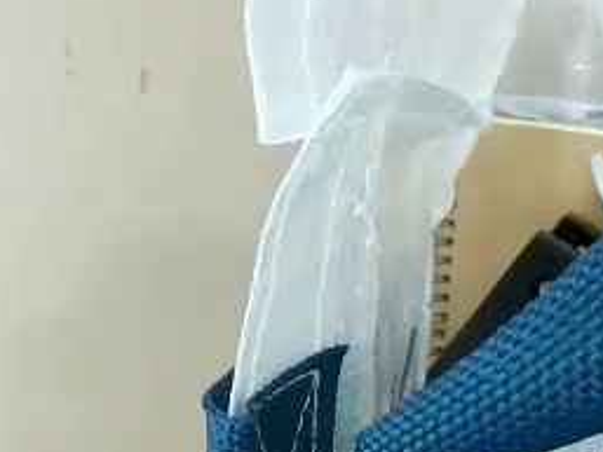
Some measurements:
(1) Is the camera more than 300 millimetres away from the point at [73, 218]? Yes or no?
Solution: Yes
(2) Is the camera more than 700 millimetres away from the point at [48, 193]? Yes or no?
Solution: No
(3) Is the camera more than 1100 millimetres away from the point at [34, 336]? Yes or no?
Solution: No
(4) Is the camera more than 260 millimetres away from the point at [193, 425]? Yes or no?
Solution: Yes
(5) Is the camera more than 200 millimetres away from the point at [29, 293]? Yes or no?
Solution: Yes
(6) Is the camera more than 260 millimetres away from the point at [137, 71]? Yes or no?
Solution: Yes
